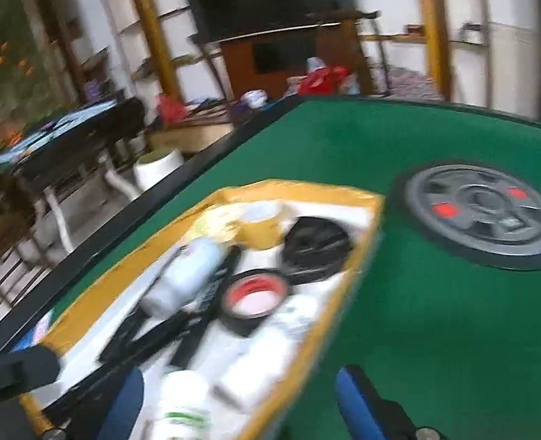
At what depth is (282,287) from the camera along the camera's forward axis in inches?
9.71

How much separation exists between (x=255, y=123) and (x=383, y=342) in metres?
0.544

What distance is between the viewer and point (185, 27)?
2370mm

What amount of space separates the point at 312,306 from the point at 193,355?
88 mm

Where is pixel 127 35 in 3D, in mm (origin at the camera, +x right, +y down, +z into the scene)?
(-1206, -1716, 2519)

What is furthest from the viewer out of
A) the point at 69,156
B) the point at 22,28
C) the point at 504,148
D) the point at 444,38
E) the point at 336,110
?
the point at 22,28

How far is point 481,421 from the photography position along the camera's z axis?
144 millimetres

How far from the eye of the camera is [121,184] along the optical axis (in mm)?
1910

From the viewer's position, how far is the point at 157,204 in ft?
1.424

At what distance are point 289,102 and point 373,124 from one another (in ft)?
0.883

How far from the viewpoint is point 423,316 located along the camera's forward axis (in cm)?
22.0

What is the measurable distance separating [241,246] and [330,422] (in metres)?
0.180

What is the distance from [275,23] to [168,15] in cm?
96.1

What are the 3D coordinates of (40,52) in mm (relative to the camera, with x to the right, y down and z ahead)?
(-2010, -1662, 2291)

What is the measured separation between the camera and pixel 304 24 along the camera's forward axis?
6.454 ft

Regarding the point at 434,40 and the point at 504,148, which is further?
the point at 434,40

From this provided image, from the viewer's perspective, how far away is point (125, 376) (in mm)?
90

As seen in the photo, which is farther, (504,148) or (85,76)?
(85,76)

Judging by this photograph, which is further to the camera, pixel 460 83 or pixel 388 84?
pixel 460 83

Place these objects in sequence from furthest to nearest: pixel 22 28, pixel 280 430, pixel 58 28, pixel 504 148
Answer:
pixel 58 28
pixel 22 28
pixel 504 148
pixel 280 430

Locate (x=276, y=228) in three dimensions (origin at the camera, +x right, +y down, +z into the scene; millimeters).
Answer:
(5, 8, 307)

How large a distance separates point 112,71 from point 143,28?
0.663 metres

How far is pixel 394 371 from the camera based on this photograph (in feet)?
0.614
